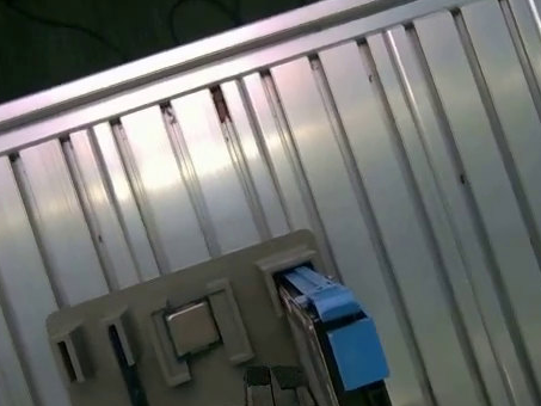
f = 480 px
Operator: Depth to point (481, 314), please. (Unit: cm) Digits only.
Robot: 37.6
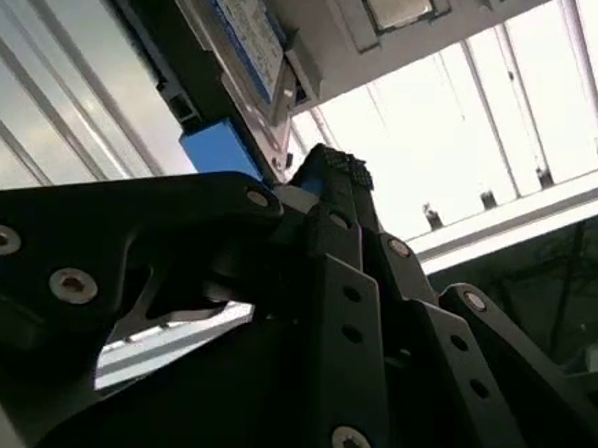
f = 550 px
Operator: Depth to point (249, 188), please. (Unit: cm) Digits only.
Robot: 11.3
